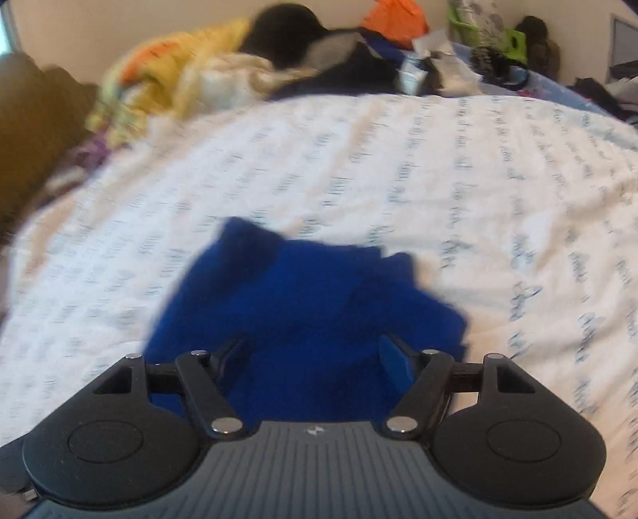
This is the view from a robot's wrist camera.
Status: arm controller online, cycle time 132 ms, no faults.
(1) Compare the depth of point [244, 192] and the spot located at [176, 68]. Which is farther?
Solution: spot located at [176, 68]
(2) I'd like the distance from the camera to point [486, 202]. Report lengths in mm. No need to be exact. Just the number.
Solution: 267
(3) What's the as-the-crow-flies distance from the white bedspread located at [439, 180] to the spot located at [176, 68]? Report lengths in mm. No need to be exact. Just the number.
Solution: 813
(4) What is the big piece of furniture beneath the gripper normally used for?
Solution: It is normally used for sleeping or resting on.
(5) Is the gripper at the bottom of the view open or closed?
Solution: The gripper is open, with a wide gap between its two jaws.
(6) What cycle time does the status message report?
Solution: 132 ms
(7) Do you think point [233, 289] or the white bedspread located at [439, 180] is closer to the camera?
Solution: point [233, 289]
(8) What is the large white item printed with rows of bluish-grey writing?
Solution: A bed sheet
